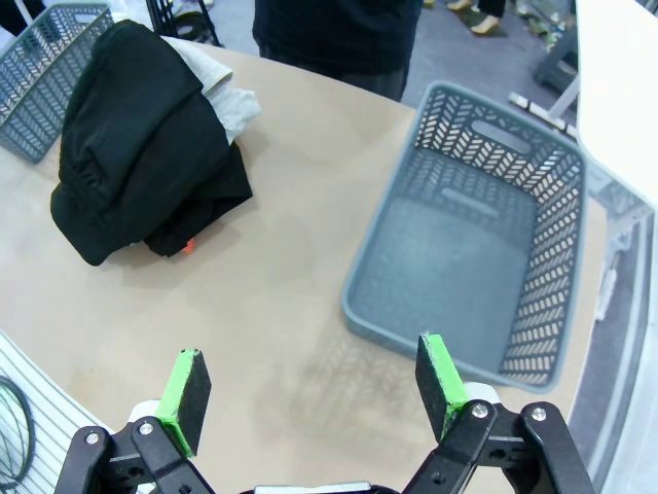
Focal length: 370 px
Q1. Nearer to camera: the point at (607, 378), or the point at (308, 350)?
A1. the point at (308, 350)

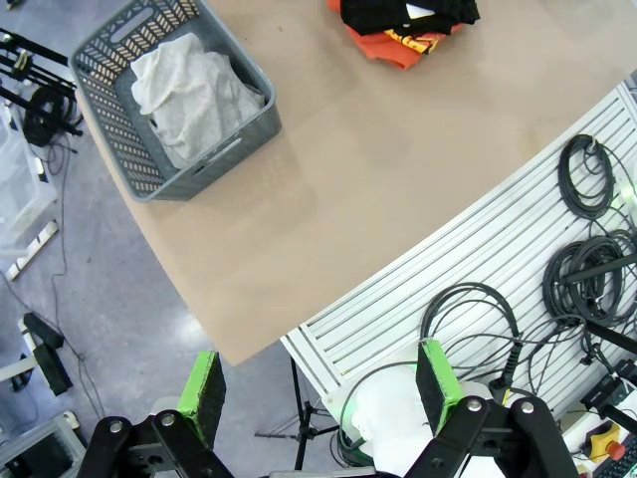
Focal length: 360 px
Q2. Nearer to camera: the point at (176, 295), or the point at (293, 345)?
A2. the point at (293, 345)

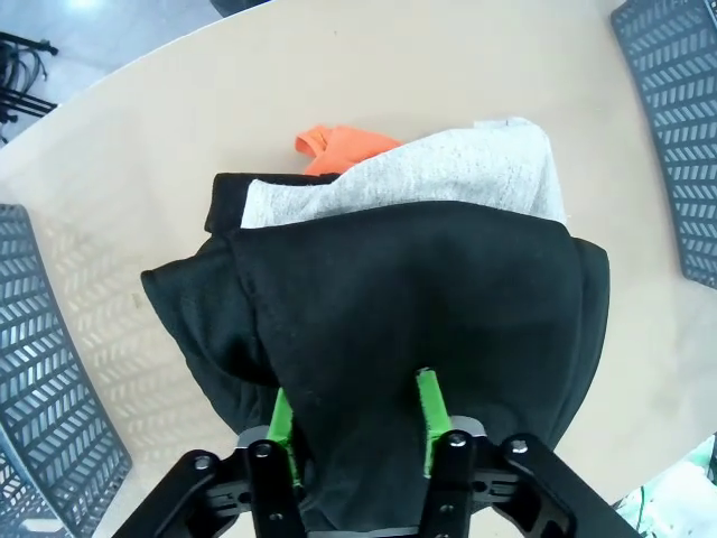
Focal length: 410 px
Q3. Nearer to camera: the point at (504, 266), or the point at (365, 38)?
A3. the point at (504, 266)

